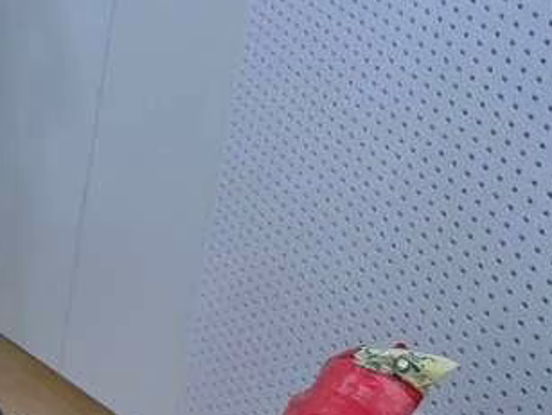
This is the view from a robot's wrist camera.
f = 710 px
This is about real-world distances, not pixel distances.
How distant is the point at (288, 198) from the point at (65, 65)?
About 72.8 centimetres.

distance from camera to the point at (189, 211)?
About 102.9 centimetres.

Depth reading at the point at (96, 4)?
About 129.8 centimetres.

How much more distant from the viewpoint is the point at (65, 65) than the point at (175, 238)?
About 32.1 centimetres.

